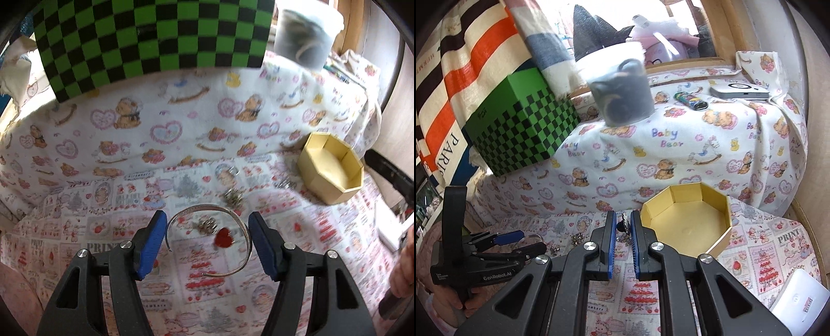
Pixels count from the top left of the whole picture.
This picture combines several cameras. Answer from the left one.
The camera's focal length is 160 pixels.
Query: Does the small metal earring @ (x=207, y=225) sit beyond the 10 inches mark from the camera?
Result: no
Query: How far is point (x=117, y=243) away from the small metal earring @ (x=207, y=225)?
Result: approx. 11.0 centimeters
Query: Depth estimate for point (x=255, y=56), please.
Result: approx. 9.6 centimeters
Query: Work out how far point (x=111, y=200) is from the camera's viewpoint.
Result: approx. 18.3 centimeters
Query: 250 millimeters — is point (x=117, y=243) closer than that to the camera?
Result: yes
